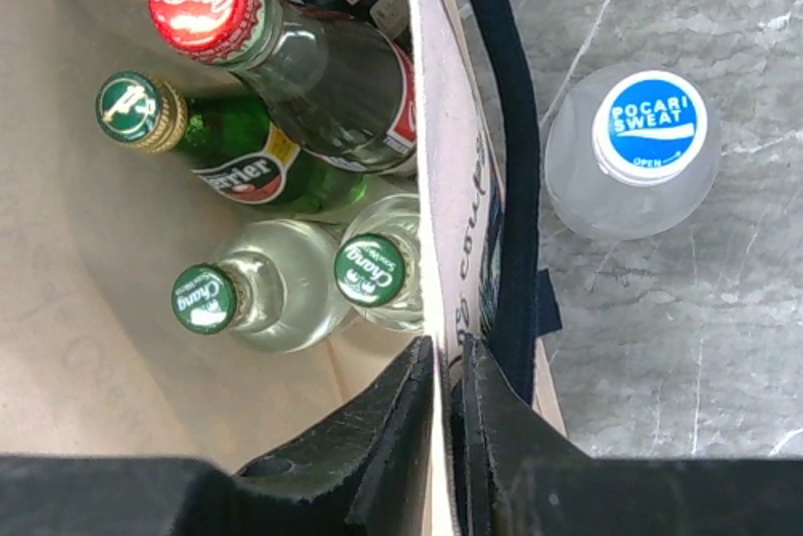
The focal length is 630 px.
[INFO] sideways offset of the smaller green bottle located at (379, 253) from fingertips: Left 2.7 cm
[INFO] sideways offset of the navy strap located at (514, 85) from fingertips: Right 2.3 cm
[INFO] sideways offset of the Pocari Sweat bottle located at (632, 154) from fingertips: Right 5.1 cm
